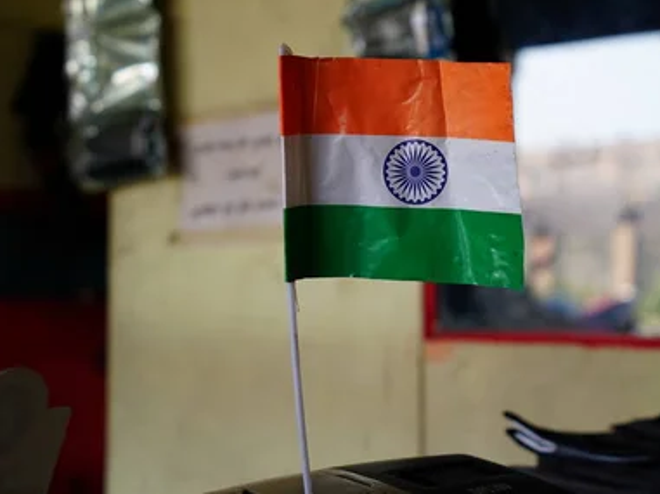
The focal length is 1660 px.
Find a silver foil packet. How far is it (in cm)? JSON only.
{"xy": [113, 65], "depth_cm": 172.5}
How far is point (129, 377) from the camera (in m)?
1.751
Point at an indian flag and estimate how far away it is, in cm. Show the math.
Position in the image: (401, 170)
Edge pixels: (281, 104), (522, 240)
Apparent size = √((522 − 281)² + (240 − 104)²) = 277 px
Actual size ≈ 18.5 cm
Depth = focal length × actual size ÷ apparent size = 1660 × 18.5 ÷ 277 = 110.9 cm
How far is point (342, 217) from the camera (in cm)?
110.8
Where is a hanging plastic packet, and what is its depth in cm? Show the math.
Position in the image: (404, 23)
Edge pixels: (350, 32), (449, 14)
Apparent size = √((449 − 350)² + (32 − 14)²) = 101 px
Actual size ≈ 9.4 cm
Depth = focal length × actual size ÷ apparent size = 1660 × 9.4 ÷ 101 = 154.5 cm
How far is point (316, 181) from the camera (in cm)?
110.9
